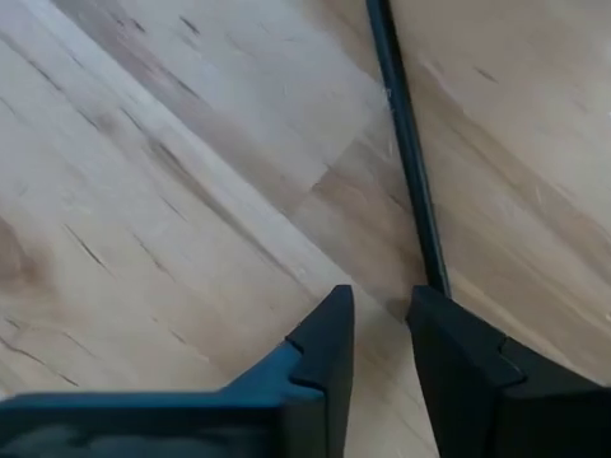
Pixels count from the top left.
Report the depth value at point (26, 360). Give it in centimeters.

11.9 centimeters

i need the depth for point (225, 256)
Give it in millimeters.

111 millimeters

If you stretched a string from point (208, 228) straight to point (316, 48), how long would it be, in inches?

2.2 inches

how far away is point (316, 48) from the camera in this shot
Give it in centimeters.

10.7 centimeters

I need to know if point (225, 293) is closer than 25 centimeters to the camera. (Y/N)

Y

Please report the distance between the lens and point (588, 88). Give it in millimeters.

98 millimeters

